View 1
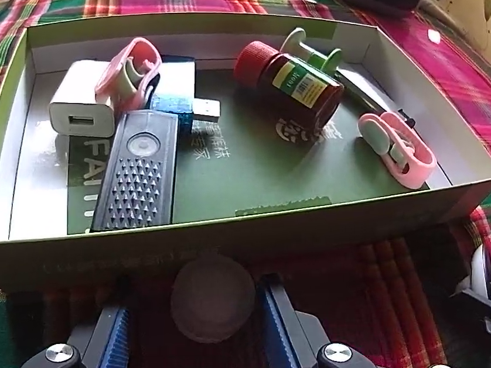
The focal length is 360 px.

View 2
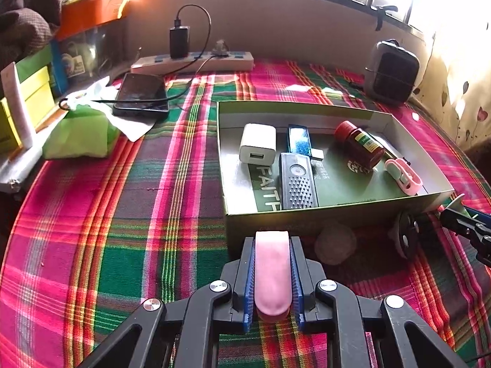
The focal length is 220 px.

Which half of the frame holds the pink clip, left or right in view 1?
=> left
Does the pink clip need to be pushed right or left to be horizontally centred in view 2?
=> left
